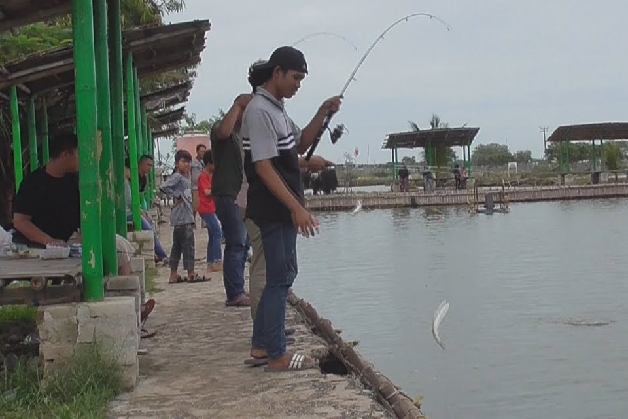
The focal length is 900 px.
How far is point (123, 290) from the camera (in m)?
5.703
